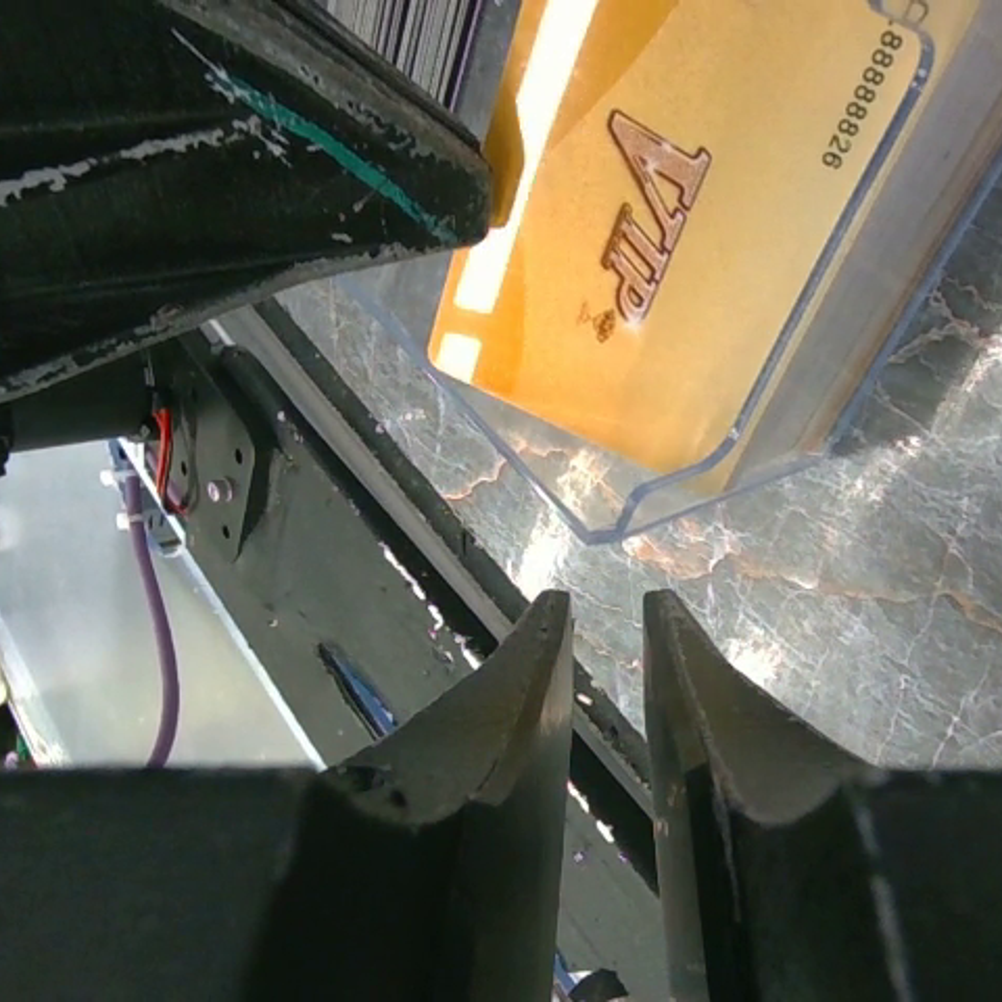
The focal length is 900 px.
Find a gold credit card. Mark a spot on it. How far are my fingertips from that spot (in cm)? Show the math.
Where the fingertips would meet: at (608, 608), depth ≈ 14.9 cm
Gold credit card: at (696, 115), depth ≈ 12.7 cm
Forward = object depth − fingertip depth = 12.7 − 14.9 = -2.2 cm
Right of the fingertips ≈ 1.2 cm
Down from the fingertips ≈ -7.2 cm
Straight-line distance = √(forward² + right² + down²) = √((-2.2)² + 1.2² + (-7.2)²) = 7.6 cm
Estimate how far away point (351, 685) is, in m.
0.331
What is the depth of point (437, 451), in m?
0.271
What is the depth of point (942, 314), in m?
0.158
